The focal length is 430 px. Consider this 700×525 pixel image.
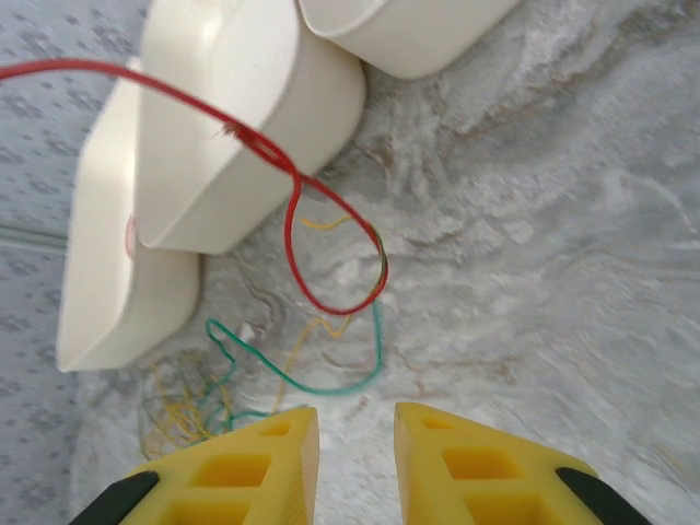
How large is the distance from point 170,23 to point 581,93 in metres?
0.522

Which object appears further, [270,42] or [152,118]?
[152,118]

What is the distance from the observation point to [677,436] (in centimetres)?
16.0

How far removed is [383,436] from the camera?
0.255 meters

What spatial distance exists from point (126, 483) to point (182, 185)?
44.0 cm

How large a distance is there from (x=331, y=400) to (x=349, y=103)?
206mm

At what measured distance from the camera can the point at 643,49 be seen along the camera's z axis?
192 millimetres

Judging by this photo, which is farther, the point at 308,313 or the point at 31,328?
the point at 31,328

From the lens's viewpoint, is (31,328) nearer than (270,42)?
No

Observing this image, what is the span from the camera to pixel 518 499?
0.191 feet

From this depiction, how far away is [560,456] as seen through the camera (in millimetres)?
67

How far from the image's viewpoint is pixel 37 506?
67.2cm

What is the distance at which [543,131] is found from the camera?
218 mm

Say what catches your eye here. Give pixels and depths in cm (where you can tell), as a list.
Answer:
- green cable [322,392]
- marble tabletop [525,219]: 21.7 cm

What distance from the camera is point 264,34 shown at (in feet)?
1.484

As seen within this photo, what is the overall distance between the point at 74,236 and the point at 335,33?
55.4 centimetres

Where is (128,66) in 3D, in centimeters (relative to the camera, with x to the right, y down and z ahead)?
(-31.3, -27.7, 59.4)

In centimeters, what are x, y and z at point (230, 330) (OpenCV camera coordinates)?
(-11.4, 6.4, 40.2)
